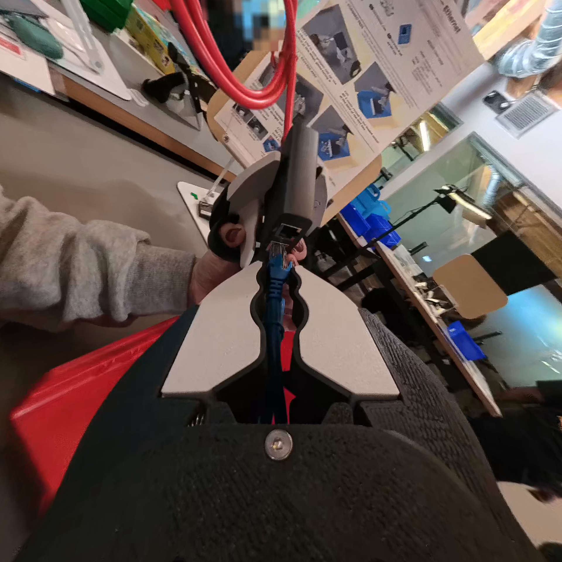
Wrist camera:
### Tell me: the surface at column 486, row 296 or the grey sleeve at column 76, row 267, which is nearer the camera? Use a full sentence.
Of the grey sleeve at column 76, row 267 and the surface at column 486, row 296, the one nearer the lens is the grey sleeve at column 76, row 267.

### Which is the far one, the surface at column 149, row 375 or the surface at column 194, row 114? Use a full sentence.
In terms of distance to the camera, between the surface at column 149, row 375 and the surface at column 194, row 114 the larger belongs to the surface at column 194, row 114.

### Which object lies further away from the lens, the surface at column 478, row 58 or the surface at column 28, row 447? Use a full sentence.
Between the surface at column 478, row 58 and the surface at column 28, row 447, the more distant from the lens is the surface at column 478, row 58.

